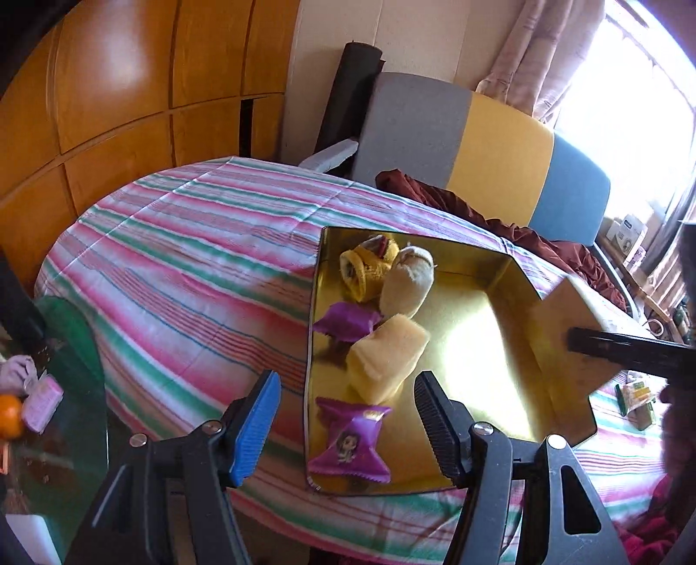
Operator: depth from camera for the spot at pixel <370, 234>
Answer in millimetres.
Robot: About 312 millimetres from the camera.
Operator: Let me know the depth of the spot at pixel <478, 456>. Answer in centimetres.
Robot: The camera is 6.5 centimetres from the spot at pixel <478, 456>.
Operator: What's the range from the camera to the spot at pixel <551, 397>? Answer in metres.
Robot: Looks like 0.230 metres.
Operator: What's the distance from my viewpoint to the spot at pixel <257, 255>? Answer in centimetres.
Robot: Around 33.0 centimetres.
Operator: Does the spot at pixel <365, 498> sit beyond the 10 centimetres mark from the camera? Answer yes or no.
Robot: yes
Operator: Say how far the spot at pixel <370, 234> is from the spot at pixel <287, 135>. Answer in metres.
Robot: About 1.260 metres apart.
